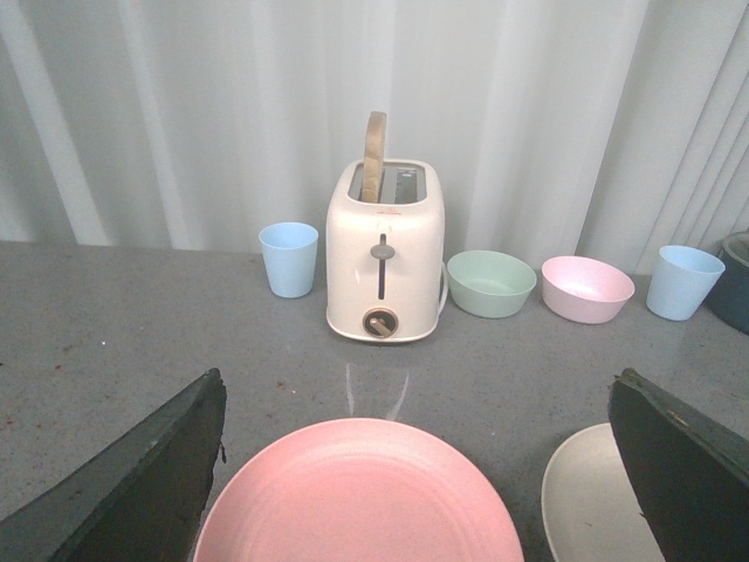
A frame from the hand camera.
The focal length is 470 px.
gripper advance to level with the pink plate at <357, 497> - 17.2 centimetres.
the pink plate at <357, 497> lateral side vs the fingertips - Left.
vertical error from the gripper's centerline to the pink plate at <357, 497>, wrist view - Down by 27.6 centimetres.
